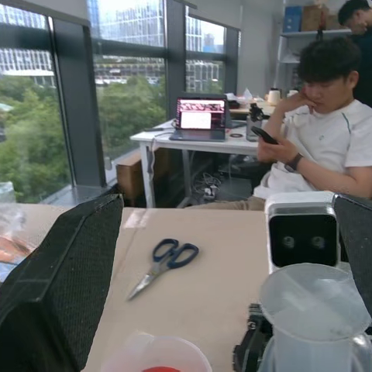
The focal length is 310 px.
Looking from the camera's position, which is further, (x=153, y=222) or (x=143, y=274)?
(x=153, y=222)

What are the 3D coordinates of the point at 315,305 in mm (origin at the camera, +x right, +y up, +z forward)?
(60, -56, 138)

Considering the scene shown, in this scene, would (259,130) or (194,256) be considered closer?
(194,256)

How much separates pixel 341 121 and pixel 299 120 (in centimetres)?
16.3

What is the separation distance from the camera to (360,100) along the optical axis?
44.43 inches

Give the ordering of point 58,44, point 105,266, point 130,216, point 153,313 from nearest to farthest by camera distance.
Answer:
point 105,266 → point 153,313 → point 130,216 → point 58,44

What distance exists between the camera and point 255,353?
15.0 centimetres

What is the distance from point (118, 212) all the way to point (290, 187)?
3.425 ft

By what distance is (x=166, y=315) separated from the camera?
42.2cm

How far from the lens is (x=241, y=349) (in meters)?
0.156

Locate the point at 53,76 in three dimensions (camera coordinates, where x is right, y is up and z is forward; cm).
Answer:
(-62.7, 52.2, 147.6)

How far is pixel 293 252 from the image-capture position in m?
0.171

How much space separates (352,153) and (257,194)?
0.347m

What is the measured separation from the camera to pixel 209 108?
1701mm

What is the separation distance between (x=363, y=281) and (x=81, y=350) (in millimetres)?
74

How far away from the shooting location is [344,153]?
1.027 metres

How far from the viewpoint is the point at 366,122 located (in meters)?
0.998

